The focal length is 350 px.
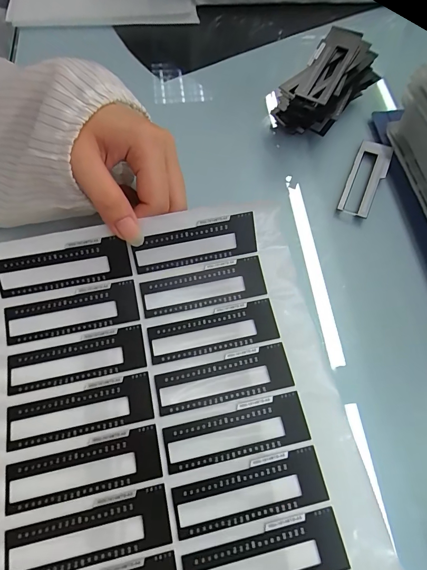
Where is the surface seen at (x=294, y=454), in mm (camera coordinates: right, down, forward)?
(48, 101, 210)

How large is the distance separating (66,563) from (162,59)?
1.647 feet

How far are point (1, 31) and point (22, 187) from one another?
2.003ft

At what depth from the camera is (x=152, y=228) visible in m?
0.236

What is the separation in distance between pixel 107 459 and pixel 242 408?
8.5 centimetres

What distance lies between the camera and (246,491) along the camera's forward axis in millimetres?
201

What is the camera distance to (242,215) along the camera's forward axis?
0.244 metres

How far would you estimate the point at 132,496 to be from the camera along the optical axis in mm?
199

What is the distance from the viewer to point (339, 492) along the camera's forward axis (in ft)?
0.665

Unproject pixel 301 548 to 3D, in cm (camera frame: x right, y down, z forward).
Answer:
(4.8, 14.3, 19.1)

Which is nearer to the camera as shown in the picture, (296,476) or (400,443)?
(296,476)

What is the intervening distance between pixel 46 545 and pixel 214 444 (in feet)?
0.337

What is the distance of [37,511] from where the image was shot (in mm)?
194

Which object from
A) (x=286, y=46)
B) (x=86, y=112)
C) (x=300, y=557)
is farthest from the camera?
(x=286, y=46)

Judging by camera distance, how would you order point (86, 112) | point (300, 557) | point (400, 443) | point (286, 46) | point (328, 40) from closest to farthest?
1. point (300, 557)
2. point (86, 112)
3. point (400, 443)
4. point (328, 40)
5. point (286, 46)

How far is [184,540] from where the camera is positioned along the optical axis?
19.1 centimetres

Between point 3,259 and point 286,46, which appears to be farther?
point 286,46

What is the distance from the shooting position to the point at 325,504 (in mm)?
200

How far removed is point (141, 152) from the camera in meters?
0.217

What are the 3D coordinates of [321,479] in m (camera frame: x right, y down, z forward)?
(0.063, 0.113, 0.205)

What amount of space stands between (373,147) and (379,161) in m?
0.015

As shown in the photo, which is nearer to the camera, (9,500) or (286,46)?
(9,500)
